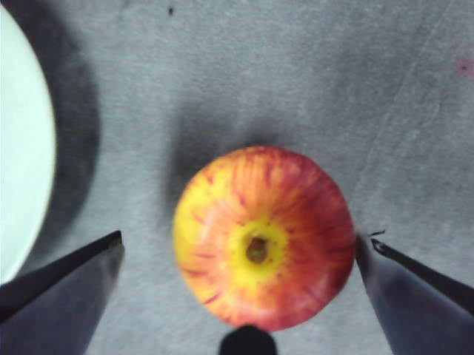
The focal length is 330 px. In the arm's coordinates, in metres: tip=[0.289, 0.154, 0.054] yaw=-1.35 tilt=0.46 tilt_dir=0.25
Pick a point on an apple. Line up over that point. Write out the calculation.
Apple: pixel (262, 237)
Going straight down, the gripper lands at: (242, 240)
Error right in the picture ≈ 0.008 m
Error up in the picture ≈ 0.003 m
Picture right, in the arm's axes = (cos(yaw), sin(yaw)) = (cos(-1.35), sin(-1.35)) = (0.219, -0.976)
Picture up, in the arm's axes = (-sin(yaw), cos(yaw)) = (0.976, 0.219)
Move = error right × picture right + error up × picture up = 0.008 × (0.219, -0.976) + 0.003 × (0.976, 0.219) = (0.005, -0.007) m
New position = tip + move = (0.289, 0.154) + (0.005, -0.007) = (0.294, 0.147) m
Length of the move = √(0.005² + (-0.007)²) = 0.009 m
Lined up before moving (within 0.02 m)? 0.009 < 0.02, so yes
